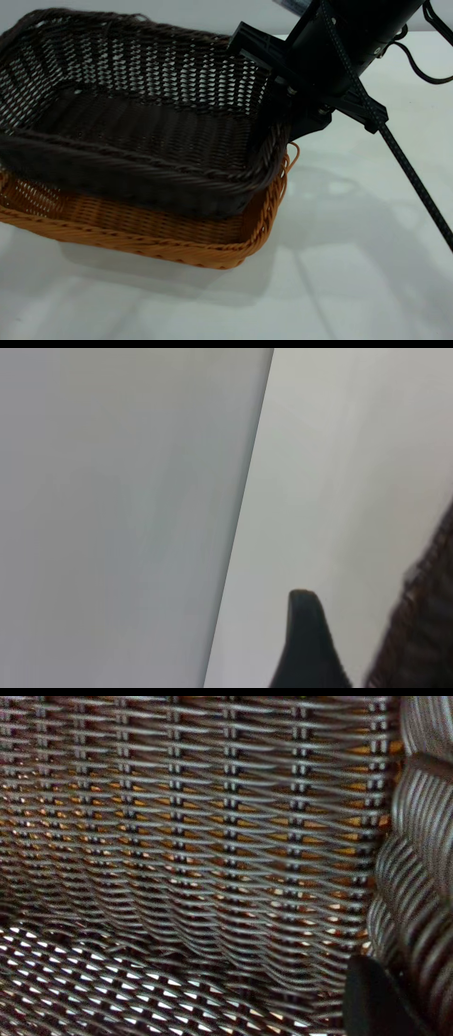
Find out if pixel (409, 1015) is farther than 6.8 inches from the camera
Answer in JSON.
Answer: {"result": false}
Can you measure pixel (394, 1015) to pixel (366, 961)? Report lengths in inches. Answer in JSON.
Answer: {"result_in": 1.0}
How far does the camera sit from pixel (366, 961)? Report lengths in inches. Answer in JSON.
Answer: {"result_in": 4.6}
Camera distance of pixel (400, 1011)? Report lengths in inches. Answer in JSON.
Answer: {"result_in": 3.7}
I'd like the distance from the camera to pixel (377, 1015). Report lengths in inches. Answer in JSON.
Answer: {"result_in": 3.6}
For the log: distance between pixel (400, 1011) and pixel (451, 970)? Report lengths in inches. Answer in JSON.
Answer: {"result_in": 0.7}
